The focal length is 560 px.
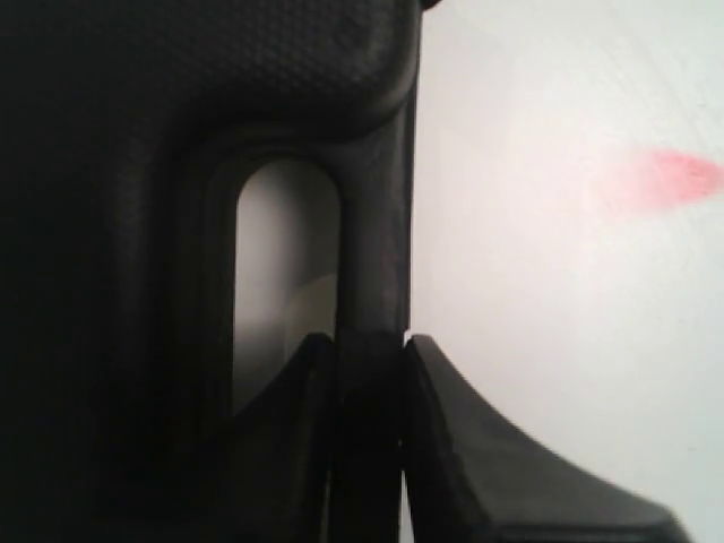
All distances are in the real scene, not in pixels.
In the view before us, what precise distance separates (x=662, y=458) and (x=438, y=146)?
0.10 m

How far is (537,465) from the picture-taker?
2.70 inches

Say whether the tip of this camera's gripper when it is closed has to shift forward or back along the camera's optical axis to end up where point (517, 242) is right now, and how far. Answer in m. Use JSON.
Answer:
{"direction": "forward", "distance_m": 0.020}

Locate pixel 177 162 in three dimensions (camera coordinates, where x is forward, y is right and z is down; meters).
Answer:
(0.094, -0.031, -0.014)

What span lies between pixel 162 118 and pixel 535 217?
0.09 m

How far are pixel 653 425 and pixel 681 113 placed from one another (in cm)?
7.9

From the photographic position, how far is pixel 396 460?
0.11 m

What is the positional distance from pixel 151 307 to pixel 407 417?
49 mm

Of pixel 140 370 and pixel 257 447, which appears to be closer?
pixel 257 447

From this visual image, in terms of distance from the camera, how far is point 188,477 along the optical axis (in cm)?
6.3

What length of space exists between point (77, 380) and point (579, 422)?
0.381ft

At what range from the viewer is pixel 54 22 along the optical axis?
0.08 m

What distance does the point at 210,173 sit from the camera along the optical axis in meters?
0.10

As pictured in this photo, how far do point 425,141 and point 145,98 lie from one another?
7.1 cm

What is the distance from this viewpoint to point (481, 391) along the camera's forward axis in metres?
0.14

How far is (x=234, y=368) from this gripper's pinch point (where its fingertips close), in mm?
37

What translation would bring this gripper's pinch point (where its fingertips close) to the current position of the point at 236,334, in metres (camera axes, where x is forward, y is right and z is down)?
(0.018, -0.032, -0.012)

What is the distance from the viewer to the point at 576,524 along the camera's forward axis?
0.172 ft

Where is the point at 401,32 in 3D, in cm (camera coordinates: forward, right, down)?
(9.0, 0.6, -3.5)

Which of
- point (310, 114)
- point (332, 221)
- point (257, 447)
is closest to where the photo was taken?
point (257, 447)

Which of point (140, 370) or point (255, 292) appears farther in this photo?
point (255, 292)

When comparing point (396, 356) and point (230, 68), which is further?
point (396, 356)

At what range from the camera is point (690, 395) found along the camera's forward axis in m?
0.14

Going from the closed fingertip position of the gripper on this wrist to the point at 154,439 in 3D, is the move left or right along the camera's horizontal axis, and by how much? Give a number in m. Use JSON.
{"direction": "left", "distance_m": 0.037}

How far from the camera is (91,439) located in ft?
0.30

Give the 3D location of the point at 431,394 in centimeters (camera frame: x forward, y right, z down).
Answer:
(9.0, 1.1, 2.3)

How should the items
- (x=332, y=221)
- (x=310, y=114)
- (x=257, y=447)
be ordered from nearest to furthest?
(x=257, y=447) → (x=310, y=114) → (x=332, y=221)
